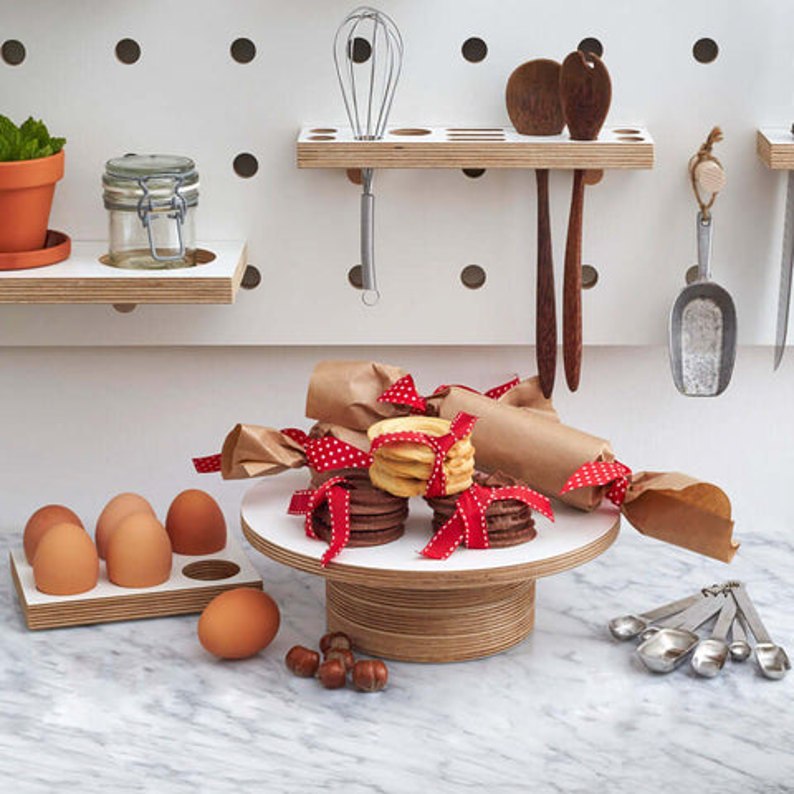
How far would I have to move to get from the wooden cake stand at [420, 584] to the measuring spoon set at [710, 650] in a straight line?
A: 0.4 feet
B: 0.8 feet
B

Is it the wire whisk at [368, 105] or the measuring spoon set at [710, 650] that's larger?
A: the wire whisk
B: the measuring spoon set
A

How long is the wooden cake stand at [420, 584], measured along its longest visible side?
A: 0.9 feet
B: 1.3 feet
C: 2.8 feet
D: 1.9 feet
A

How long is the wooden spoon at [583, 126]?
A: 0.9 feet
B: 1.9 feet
A

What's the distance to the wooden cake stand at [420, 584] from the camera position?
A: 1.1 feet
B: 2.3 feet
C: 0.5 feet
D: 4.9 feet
D

